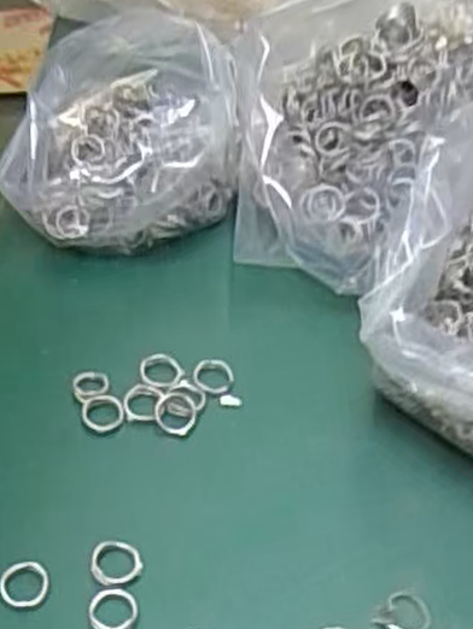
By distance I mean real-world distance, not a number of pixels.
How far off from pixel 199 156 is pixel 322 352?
141 mm

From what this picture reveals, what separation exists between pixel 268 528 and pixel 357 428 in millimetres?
81

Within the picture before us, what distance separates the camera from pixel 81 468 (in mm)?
444

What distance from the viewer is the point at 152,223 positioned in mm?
548

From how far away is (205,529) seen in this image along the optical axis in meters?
0.425

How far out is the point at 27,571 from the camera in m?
0.394

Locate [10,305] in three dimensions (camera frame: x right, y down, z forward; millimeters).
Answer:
(-137, -6, 531)

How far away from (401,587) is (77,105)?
35.9 centimetres

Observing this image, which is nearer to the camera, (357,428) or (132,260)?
(357,428)

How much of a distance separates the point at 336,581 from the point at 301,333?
15.2cm

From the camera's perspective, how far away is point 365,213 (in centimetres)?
54.0

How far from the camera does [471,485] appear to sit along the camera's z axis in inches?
17.97

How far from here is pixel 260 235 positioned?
53.9cm

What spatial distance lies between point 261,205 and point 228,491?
0.201m

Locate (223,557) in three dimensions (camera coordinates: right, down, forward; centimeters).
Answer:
(-0.6, 11.6, 41.7)

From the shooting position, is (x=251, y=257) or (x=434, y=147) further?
(x=251, y=257)

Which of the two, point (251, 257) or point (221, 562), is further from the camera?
point (251, 257)

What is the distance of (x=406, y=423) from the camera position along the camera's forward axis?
1.574 feet

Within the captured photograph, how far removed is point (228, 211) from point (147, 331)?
12.5cm

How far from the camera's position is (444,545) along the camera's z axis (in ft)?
1.416

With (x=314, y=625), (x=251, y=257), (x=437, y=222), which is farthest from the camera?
(x=251, y=257)

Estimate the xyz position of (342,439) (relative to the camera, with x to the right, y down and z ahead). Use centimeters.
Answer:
(5.5, 6.6, 47.1)

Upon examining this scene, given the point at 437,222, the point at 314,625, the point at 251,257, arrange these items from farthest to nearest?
the point at 251,257 > the point at 437,222 > the point at 314,625
